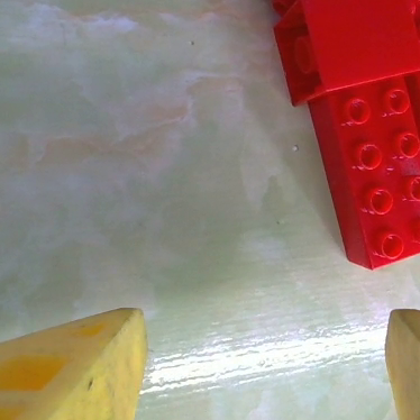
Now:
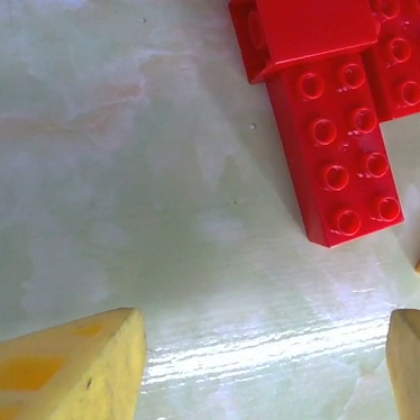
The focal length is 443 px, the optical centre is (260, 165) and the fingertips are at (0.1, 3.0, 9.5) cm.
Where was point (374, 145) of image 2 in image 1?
[417, 169]
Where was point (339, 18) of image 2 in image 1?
[388, 46]
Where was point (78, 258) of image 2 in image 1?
[127, 277]
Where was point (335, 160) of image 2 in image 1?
[379, 183]
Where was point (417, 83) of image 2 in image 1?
out of view
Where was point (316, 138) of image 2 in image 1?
[362, 162]
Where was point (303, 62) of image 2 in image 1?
[352, 88]
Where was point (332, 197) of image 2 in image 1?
[377, 220]
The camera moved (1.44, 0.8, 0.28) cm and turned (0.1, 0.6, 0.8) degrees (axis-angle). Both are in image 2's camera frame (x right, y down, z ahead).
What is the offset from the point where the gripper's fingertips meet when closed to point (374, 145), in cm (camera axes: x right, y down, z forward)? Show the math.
Same point in image 1: (417, 169)
Lens distortion: small
With the camera's turn undone = (417, 169) rotated by (-0.1, -0.6, -0.8) degrees = (412, 168)
Shift in x = 412 − 374 = 38 px
Pixels from centre = 412 − 260 = 152 px
Depth = (focal length × move right − pixels from centre × move ahead) / shift = (443 × 1.44 − 152 × 0.28) / 38 = (637.92 − 42.56) / 38 = 595.36 / 38 = 15.7 cm
Right of the camera = (x − centre x) × depth / focal length = (374 − 260) × 15.7 / 443 = 4.0 cm
Down from the camera = (y − centre y) × depth / focal length = (145 − 165) × 15.7 / 443 = -0.7 cm
Offset = (right, down, depth) − fingertips = (4.0, -0.7, 15.7) − (0.1, 3.0, 9.5) = (3.9, -3.7, 6.2) cm
Between the fingers? no
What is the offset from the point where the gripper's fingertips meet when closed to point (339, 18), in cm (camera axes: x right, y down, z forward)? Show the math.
Same point in image 1: (388, 46)
Lens distortion: small
With the camera's turn undone = (388, 46) rotated by (-0.1, -0.6, -0.8) degrees = (381, 45)
Shift in x = 381 − 339 = 42 px
Pixels from centre = 381 − 260 = 121 px
Depth = (focal length × move right − pixels from centre × move ahead) / shift = (443 × 1.44 − 121 × 0.28) / 42 = (637.92 − 33.88) / 42 = 604.04 / 42 = 14.4 cm
Right of the camera = (x − centre x) × depth / focal length = (339 − 260) × 14.4 / 443 = 2.6 cm
Down from the camera = (y − centre y) × depth / focal length = (18 − 165) × 14.4 / 443 = -4.8 cm
Offset = (right, down, depth) − fingertips = (2.6, -4.8, 14.4) − (0.1, 3.0, 9.5) = (2.5, -7.8, 4.9) cm
Between the fingers? no
